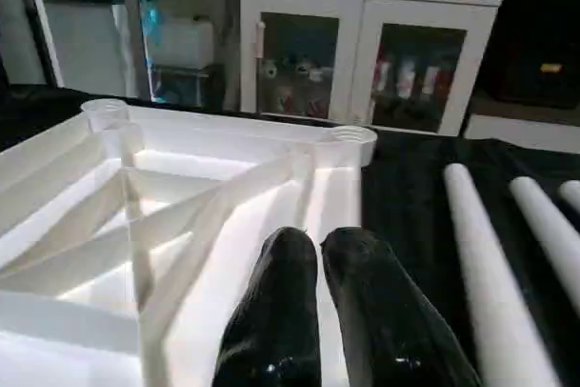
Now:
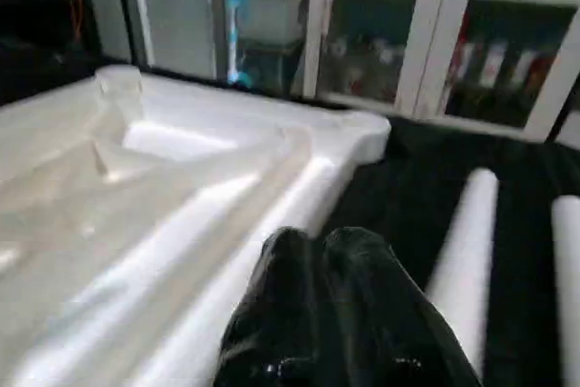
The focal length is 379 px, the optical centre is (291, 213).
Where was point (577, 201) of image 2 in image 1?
[531, 182]
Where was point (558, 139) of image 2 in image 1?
[464, 139]
